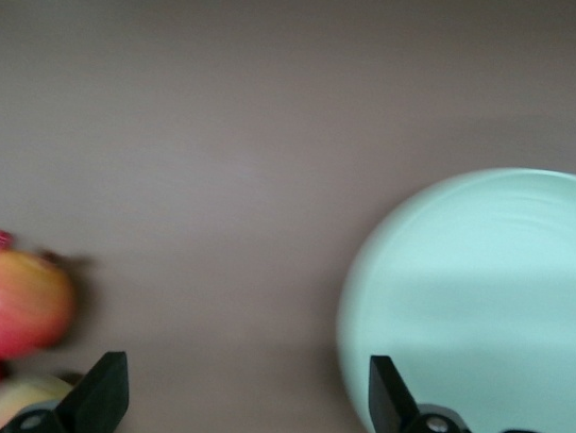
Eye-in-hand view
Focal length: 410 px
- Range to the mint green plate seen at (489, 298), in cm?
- Maybe 29.3cm.
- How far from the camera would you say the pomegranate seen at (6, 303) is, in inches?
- Looks like 11.4in.
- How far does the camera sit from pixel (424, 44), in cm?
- It's about 31.0cm away.
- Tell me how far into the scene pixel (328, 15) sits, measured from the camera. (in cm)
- Pixel (328, 15) sits about 32.0cm away.
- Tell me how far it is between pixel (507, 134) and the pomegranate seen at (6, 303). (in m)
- It's about 0.383m.
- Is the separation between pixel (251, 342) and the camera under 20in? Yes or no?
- Yes.
